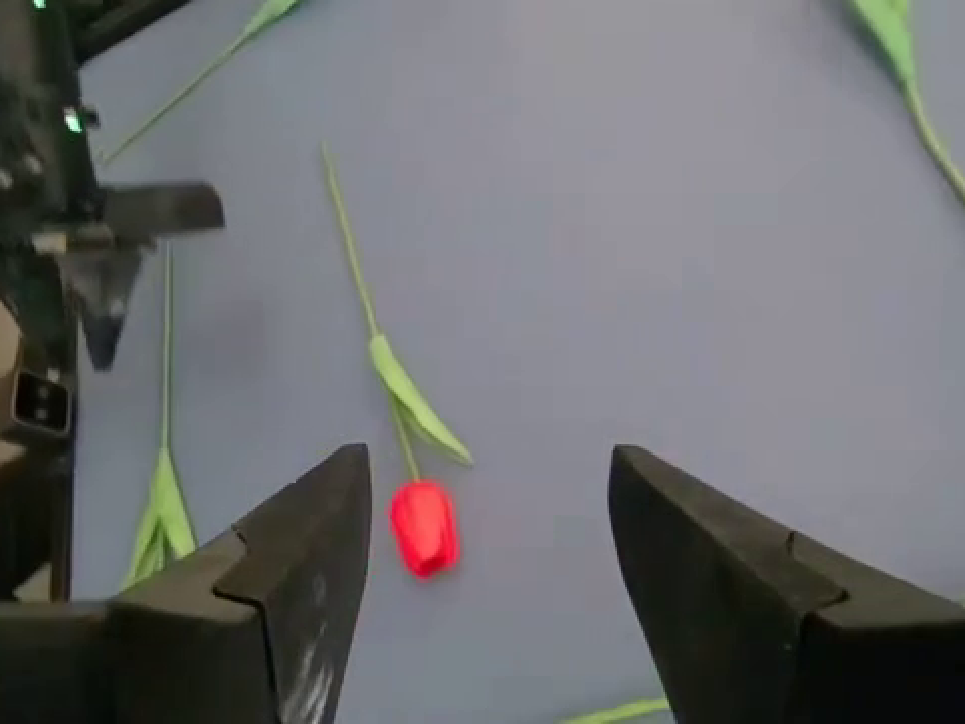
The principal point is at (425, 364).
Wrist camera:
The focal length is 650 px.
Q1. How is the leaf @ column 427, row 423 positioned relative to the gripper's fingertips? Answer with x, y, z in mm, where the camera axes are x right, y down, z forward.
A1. (-14, 14, 251)

